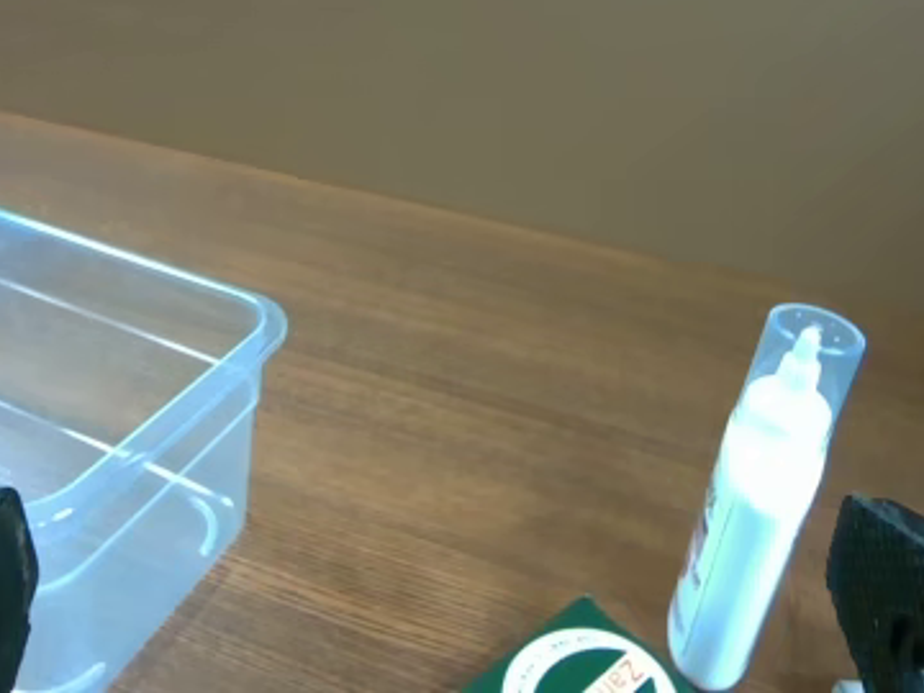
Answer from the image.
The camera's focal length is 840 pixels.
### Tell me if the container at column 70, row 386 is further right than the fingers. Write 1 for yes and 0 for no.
0

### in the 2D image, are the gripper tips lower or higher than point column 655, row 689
In the 2D image, the gripper tips appear higher than point column 655, row 689.

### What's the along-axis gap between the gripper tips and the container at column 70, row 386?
Around 23.6 cm forward.

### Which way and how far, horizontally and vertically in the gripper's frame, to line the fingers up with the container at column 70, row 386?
You'd move 17.4 cm left and 14.8 cm down.

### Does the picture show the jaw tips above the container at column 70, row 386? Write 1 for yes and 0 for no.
0.

